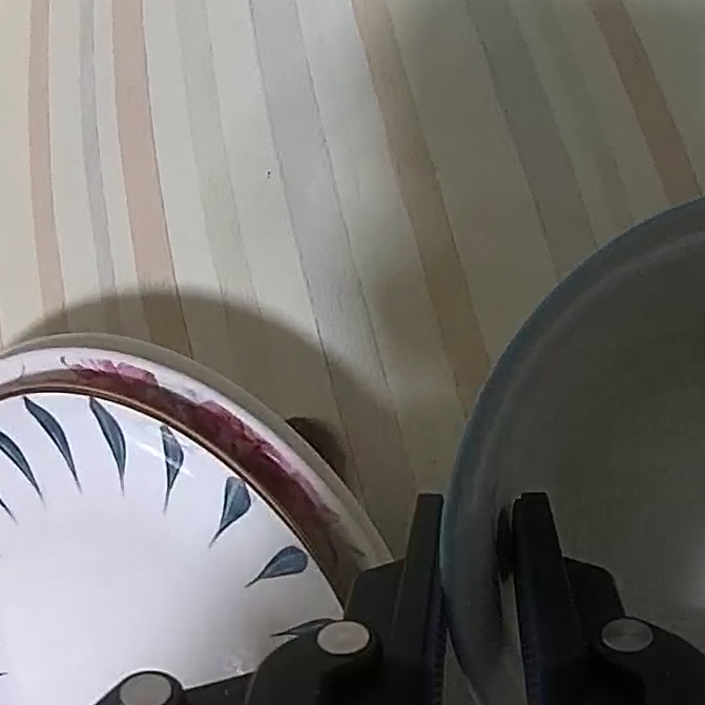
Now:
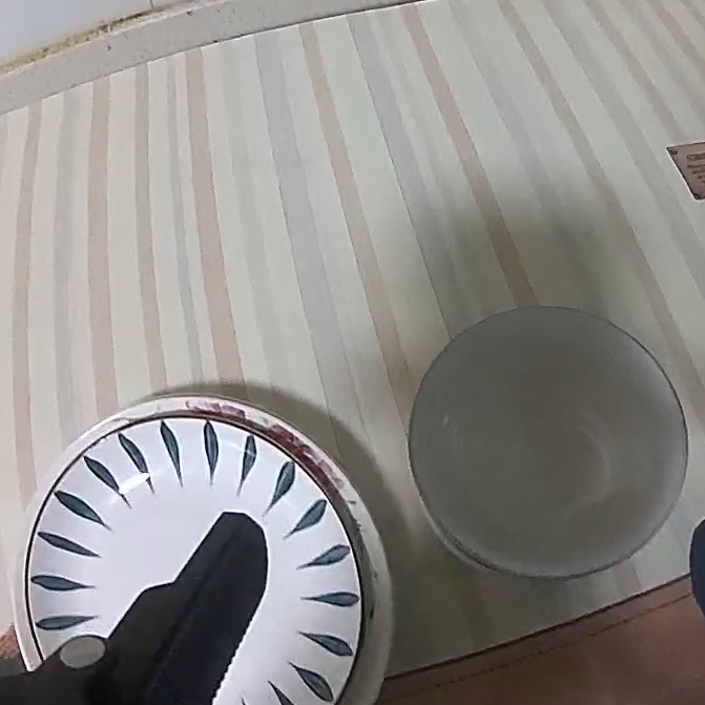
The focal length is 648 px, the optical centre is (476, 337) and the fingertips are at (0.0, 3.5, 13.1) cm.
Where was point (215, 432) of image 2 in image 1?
[113, 409]
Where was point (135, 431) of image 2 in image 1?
out of view
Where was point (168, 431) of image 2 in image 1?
[42, 412]
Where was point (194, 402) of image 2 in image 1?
[76, 358]
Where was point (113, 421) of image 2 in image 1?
out of view
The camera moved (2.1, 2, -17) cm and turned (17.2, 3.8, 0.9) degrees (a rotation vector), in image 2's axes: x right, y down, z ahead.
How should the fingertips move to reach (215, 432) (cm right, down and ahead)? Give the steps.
In image 1: (113, 409)
Lens distortion: large, but it mostly cancels out here
Corrected for the turn = (113, 409) rotated by (-17.2, -3.8, -0.9) degrees = (21, 635)
Parallax in y = 635 - 432 = 203 px
Pixels from centre = 635 - 337 = 298 px
Depth = (focal length * move down - pixels from centre * move ahead) / parallax = (648 * 2 - 298 * (-17)) / 203 = (1296 - (-5066)) / 203 = 6362 / 203 = 31.3 cm
Right of the camera: about -13.5 cm
Down from the camera: about 4.9 cm
From the fingertips = (right, down, depth) - fingertips = (-13.5, 4.9, 31.3) - (0.0, 3.5, 13.1) = (-13.5, 1.4, 18.2) cm
Is that point where the fingertips would close? no
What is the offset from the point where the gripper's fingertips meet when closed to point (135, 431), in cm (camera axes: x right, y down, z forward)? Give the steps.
In image 1: out of view, so can't triangulate
Depth by eye: about 30.4 cm
Right of the camera: about -18.0 cm
Down from the camera: about 4.9 cm
From the fingertips = (right, down, depth) - fingertips = (-18.0, 4.9, 30.4) - (0.0, 3.5, 13.1) = (-18.0, 1.4, 17.3) cm
Is that point where the fingertips would close? no
